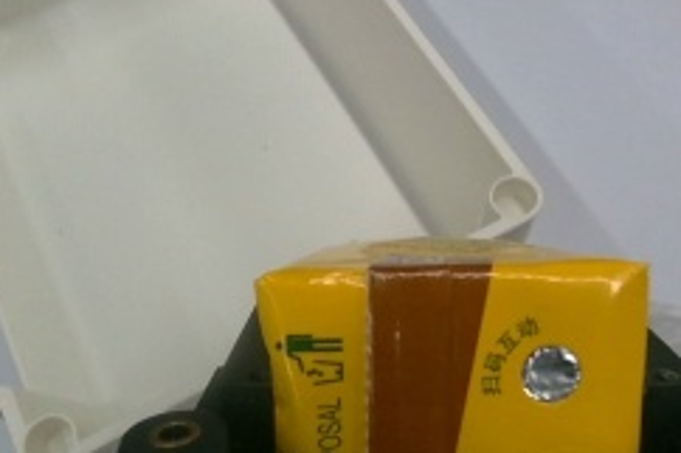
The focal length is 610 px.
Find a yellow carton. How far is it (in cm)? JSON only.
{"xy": [454, 347], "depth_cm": 7.0}
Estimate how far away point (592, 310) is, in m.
0.07
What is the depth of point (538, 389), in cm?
7.1
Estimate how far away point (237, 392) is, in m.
0.08
